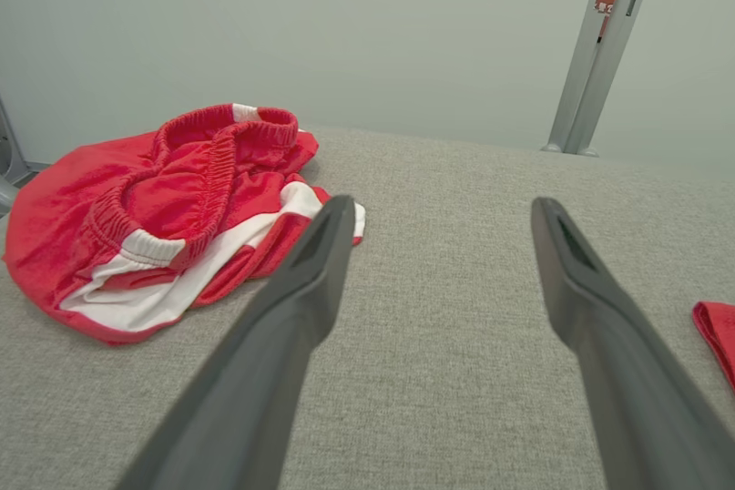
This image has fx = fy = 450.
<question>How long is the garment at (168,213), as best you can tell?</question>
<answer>19.4 centimeters</answer>
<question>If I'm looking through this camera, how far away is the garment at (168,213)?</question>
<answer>24.0 centimeters</answer>
